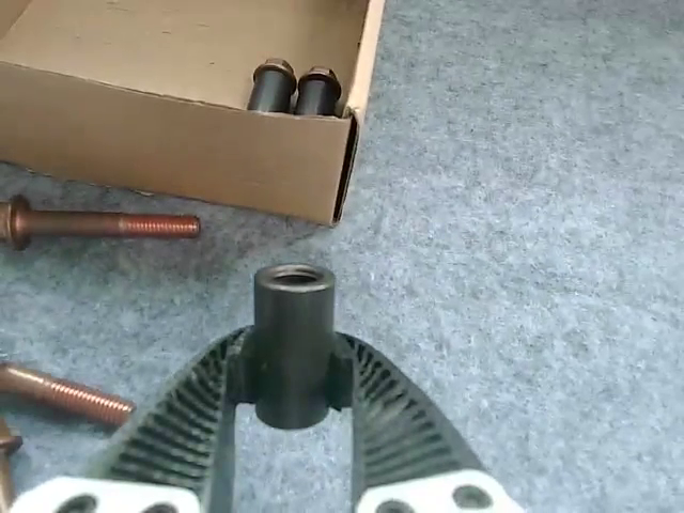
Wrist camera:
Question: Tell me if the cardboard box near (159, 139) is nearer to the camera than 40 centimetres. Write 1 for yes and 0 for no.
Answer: 1

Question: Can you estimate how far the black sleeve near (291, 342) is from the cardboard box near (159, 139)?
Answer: roughly 9.7 centimetres

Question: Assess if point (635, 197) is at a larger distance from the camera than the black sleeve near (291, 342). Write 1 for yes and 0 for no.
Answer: 1

